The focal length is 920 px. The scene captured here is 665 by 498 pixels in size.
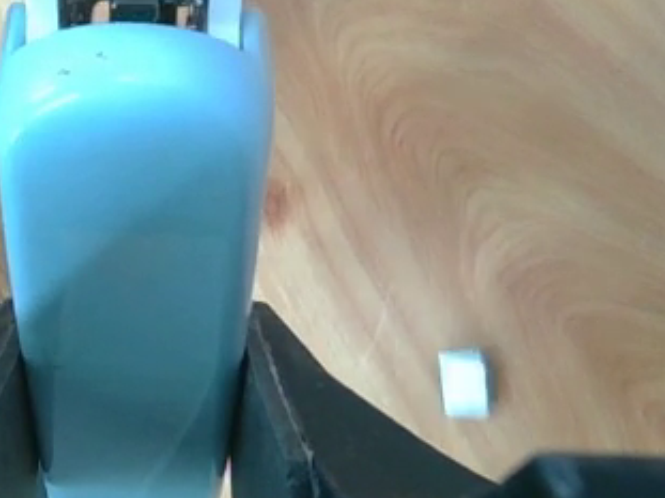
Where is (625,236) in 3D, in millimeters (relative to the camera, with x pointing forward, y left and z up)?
(251, -71, 4)

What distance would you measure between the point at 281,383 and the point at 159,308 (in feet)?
0.05

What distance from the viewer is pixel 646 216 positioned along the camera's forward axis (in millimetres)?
249

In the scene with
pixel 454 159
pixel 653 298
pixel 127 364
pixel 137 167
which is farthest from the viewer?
pixel 454 159

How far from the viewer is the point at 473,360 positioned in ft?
0.85

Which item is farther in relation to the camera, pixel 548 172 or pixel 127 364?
pixel 548 172

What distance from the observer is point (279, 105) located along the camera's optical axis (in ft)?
0.96

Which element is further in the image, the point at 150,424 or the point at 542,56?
the point at 542,56

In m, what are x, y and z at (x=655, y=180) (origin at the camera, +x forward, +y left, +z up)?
(0.249, -0.078, 0.017)

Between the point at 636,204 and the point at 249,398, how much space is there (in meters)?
0.17

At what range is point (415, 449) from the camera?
0.09 meters

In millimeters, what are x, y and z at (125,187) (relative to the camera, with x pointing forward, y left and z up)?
(89, 21, 6)

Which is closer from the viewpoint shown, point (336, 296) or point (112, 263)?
point (112, 263)

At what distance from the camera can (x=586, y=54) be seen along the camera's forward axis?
0.26m

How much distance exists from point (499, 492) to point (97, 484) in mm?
93

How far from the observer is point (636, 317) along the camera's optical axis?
24.8 cm

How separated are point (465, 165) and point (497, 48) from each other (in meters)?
0.03

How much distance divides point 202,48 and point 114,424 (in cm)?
5.3

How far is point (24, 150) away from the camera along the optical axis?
0.08 metres

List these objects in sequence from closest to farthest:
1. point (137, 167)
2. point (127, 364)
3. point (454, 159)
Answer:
point (137, 167) → point (127, 364) → point (454, 159)

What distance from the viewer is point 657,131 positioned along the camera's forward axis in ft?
0.82

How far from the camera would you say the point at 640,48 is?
25.3 centimetres

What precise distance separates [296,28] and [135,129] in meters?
0.22
